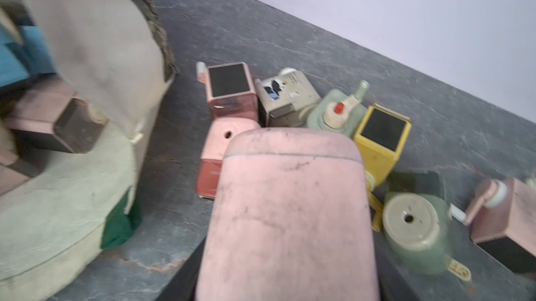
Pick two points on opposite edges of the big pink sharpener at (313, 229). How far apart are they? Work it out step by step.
Actual size ≈ 5.1 cm
Opposite edges: (208, 229), (371, 229)
Size in the image = 371 - 208 = 163 px
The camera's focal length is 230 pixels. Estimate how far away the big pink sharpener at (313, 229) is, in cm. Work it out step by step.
Depth = focal length * actual size / size in the image = 230 * 5.1 / 163 = 7.2 cm
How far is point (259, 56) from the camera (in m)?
0.41
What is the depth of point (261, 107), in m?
0.31
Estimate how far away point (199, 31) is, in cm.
43.3
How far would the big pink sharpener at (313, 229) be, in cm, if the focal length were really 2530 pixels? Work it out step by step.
Depth = focal length * actual size / size in the image = 2530 * 5.1 / 163 = 79.2 cm
